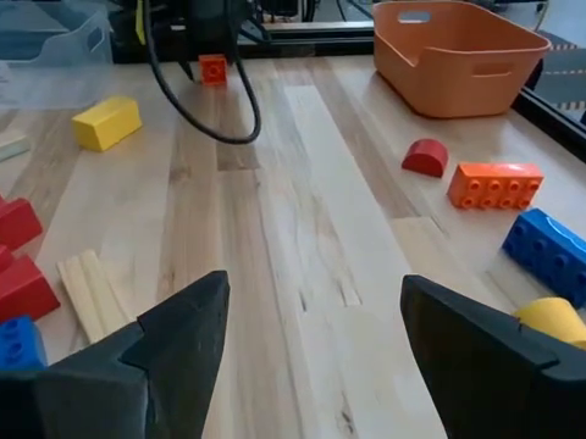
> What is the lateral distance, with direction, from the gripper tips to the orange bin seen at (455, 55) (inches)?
6.3 in right.
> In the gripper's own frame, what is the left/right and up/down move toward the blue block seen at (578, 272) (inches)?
6.9 in right, 2.4 in down.
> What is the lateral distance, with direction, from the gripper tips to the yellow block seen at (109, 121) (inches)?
7.0 in left.
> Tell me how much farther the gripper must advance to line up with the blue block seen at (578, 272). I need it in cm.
12.4 cm.
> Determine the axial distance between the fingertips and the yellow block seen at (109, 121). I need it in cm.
29.4 cm.
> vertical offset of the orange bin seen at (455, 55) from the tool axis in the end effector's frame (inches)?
2.9 in up.
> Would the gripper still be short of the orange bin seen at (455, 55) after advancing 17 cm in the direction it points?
Yes.
